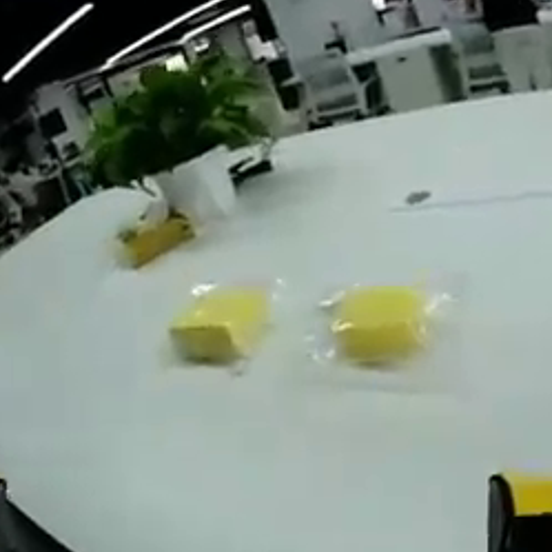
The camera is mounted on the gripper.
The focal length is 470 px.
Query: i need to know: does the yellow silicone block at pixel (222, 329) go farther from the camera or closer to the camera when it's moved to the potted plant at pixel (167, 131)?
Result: Farther.
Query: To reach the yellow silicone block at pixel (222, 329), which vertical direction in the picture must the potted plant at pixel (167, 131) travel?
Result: Down.
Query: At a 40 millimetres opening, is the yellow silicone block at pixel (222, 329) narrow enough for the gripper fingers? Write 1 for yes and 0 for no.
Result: 0
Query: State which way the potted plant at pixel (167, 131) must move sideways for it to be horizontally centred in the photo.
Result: Right.
